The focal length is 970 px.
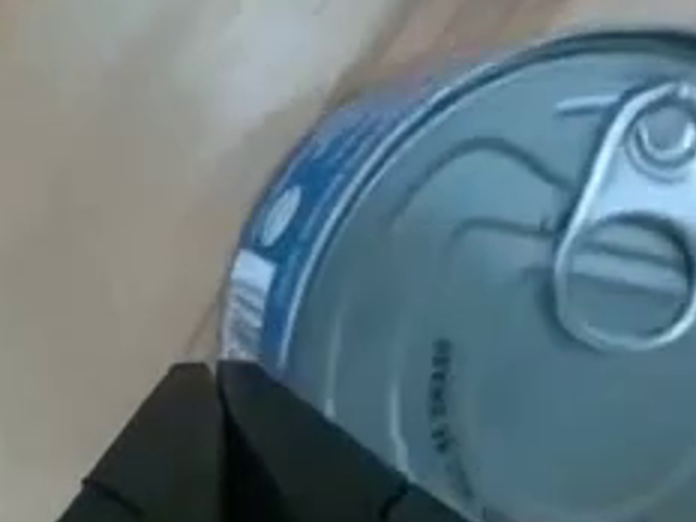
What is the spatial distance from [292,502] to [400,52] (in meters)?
0.084

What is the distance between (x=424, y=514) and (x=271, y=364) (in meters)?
0.042

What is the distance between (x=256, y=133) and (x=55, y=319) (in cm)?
3.8

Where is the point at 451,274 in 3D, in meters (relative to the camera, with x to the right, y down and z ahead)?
(0.011, 0.001, 0.119)

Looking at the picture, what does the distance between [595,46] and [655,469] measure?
0.051 meters

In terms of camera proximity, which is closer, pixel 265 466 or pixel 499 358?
pixel 265 466

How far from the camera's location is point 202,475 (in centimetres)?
7.6

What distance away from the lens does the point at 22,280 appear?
12.8 cm

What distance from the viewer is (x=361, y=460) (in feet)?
0.271

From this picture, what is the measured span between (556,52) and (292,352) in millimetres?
46

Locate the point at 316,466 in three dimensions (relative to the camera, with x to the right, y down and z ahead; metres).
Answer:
(-0.003, 0.017, 0.080)

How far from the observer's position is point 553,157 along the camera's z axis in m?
0.120

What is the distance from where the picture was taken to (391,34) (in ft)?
0.465

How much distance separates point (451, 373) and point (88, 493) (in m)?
0.058

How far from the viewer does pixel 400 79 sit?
0.451ft

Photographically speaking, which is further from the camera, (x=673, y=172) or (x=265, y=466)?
(x=673, y=172)

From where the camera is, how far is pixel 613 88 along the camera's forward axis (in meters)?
0.121

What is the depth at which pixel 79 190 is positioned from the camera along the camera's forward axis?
0.129 meters

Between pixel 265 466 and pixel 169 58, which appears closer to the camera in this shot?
pixel 265 466

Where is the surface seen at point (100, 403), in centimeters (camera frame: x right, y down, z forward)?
(-3.5, 2.0, 13.4)

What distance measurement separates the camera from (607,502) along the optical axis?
5.03 inches
